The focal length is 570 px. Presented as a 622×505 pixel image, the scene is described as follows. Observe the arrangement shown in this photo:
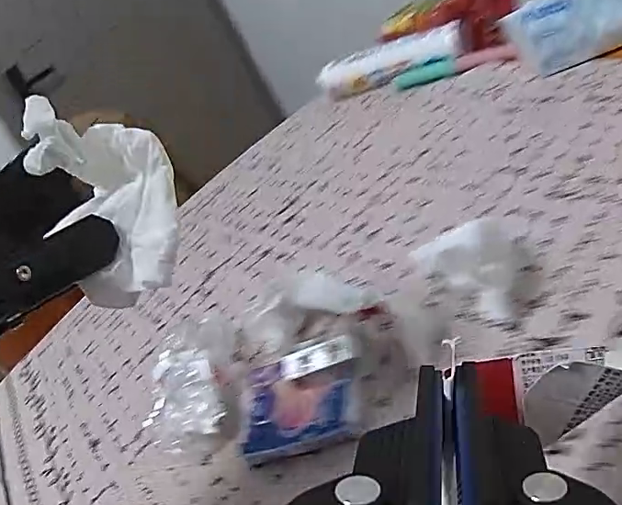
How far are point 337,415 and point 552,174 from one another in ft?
0.731

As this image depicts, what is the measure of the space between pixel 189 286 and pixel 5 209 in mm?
564

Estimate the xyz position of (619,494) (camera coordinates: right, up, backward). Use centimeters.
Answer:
(11.3, -9.5, -17.8)

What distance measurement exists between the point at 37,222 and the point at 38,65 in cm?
101.4

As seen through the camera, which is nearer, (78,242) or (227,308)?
(78,242)

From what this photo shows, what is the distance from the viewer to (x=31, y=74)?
162.7cm

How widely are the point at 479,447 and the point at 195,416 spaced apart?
270 millimetres

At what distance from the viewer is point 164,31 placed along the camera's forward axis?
1855mm

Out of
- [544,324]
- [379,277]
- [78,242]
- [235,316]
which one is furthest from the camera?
[235,316]

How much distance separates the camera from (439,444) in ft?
0.303

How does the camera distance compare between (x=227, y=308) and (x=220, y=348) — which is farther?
(x=227, y=308)

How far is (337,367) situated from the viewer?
29.2 centimetres

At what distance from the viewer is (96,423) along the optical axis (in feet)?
1.399

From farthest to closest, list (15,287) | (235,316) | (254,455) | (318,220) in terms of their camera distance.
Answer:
1. (318,220)
2. (235,316)
3. (254,455)
4. (15,287)

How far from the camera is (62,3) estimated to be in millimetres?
1626

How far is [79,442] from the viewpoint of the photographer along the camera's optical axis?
42.0 cm

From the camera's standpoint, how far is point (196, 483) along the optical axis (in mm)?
314

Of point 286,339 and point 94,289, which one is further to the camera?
point 286,339

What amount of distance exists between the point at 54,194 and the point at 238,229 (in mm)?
527

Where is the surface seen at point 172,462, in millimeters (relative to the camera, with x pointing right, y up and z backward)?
(-95, -133, -342)

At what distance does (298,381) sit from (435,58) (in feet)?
1.508

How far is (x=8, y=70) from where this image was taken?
5.169 feet

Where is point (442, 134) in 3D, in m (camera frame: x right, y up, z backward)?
(0.119, 0.109, -0.503)
